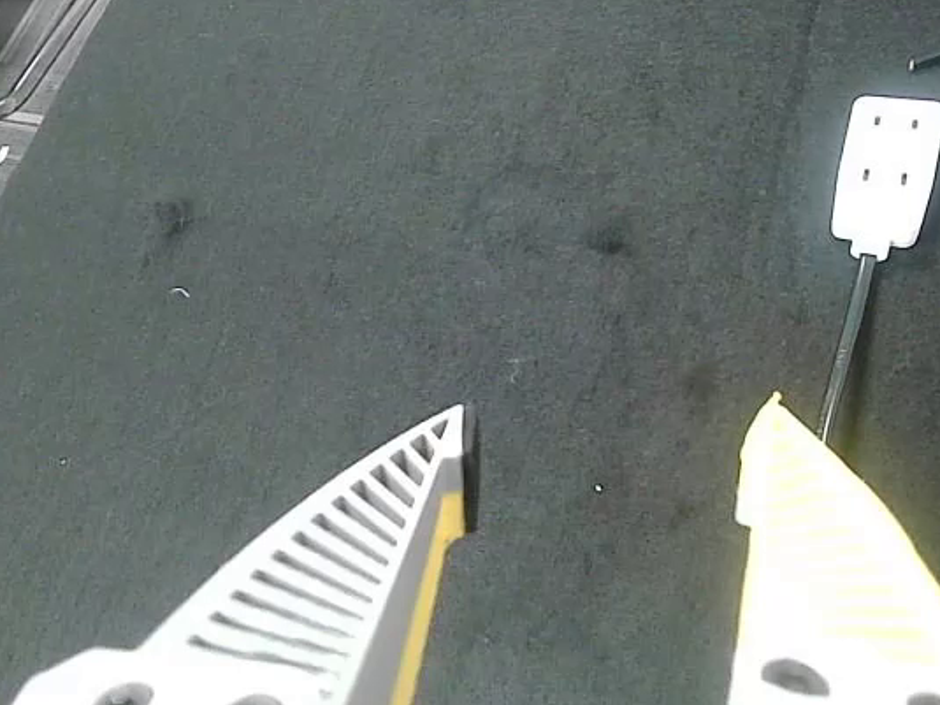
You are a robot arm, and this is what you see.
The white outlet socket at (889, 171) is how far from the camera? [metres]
approx. 0.269 metres
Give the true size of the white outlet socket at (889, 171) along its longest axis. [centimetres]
approx. 5.6 centimetres
